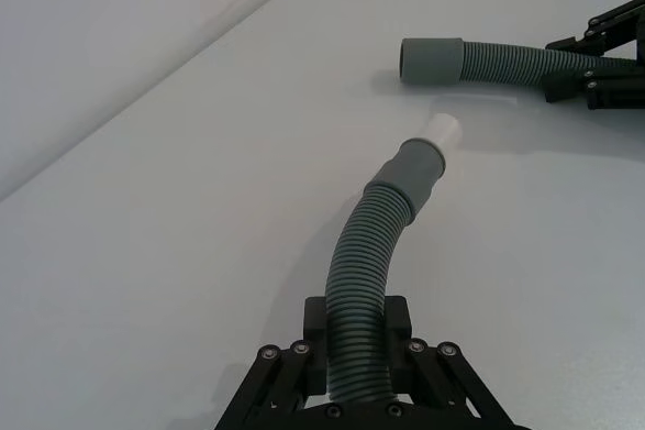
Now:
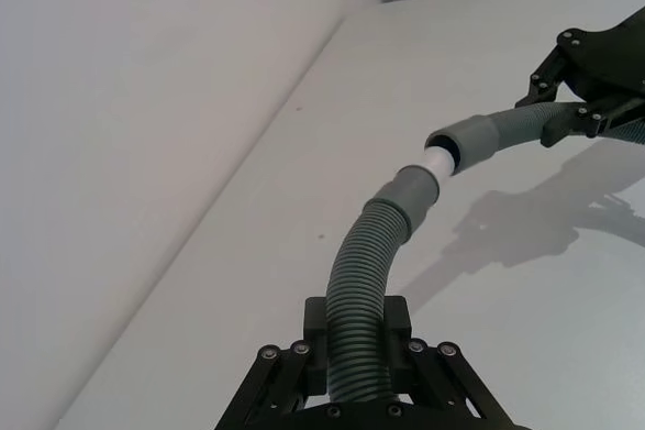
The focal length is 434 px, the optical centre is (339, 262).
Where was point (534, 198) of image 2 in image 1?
out of view
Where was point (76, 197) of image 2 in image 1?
out of view
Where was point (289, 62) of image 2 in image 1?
out of view
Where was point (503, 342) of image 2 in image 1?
out of view
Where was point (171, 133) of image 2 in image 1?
out of view
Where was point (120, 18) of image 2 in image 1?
out of view
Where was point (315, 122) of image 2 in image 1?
out of view
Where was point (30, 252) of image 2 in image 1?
out of view
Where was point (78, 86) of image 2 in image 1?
out of view
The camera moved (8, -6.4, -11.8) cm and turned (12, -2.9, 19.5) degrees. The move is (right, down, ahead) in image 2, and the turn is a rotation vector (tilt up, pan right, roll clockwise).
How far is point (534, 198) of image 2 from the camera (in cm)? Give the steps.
In image 1: out of view, so can't triangulate
Estimated depth ≈ 40.6 cm
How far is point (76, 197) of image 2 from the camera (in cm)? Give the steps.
In image 1: out of view, so can't triangulate
Estimated depth ≈ 34.9 cm
